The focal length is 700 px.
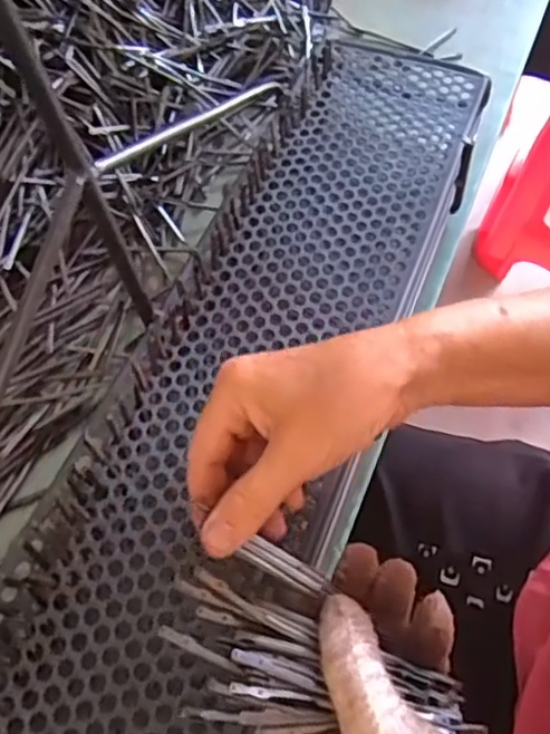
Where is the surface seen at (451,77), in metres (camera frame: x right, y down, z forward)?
(0.142, -0.235, 0.526)

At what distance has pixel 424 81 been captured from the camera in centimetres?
52.8

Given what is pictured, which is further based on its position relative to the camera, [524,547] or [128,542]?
[524,547]

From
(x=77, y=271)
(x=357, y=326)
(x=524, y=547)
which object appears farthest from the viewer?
(x=77, y=271)

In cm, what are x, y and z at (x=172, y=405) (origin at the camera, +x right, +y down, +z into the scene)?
(-5.8, 1.9, 41.5)

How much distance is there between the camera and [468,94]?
519mm

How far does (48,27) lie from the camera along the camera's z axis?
51.7cm

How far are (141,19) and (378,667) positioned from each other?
539mm

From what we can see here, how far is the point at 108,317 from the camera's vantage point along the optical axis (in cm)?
53.4

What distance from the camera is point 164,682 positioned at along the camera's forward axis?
0.353 m

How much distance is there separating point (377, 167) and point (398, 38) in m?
0.274

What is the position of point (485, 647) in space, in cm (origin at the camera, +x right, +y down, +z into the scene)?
(16.1, 20.7, 54.8)

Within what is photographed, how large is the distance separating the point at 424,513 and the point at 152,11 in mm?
502

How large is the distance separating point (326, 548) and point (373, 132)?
29.7 cm

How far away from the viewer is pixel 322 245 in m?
0.460

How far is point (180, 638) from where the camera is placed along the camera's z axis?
12.98 inches

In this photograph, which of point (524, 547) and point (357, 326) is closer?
point (357, 326)

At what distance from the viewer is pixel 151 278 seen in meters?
0.564

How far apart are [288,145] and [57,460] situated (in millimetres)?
275

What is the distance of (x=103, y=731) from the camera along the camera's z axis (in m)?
0.345

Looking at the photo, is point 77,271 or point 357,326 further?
point 77,271

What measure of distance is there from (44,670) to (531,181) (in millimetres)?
1009

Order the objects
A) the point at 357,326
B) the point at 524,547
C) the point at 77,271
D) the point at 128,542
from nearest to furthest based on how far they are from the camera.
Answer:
the point at 128,542 < the point at 357,326 < the point at 524,547 < the point at 77,271
